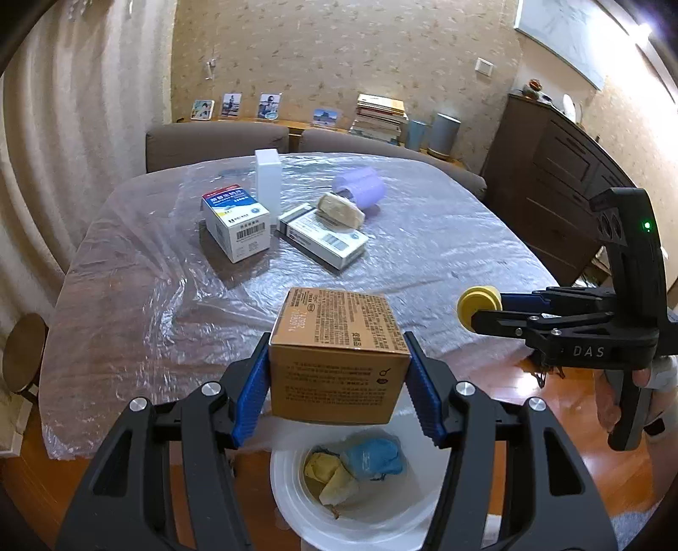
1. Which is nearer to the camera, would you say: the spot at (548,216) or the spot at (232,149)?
spot at (548,216)
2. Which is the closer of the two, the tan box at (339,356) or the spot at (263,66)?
tan box at (339,356)
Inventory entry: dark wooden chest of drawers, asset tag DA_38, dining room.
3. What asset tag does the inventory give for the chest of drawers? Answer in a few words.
Asset tag DA_38
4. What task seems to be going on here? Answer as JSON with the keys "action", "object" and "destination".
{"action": "drop into bin", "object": "brown cardboard box", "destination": "white bin"}
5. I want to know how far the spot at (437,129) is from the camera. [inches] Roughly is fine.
43
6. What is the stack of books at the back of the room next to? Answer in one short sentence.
The stack of books is next to a row of small photos.
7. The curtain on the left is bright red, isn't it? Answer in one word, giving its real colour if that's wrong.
Beige
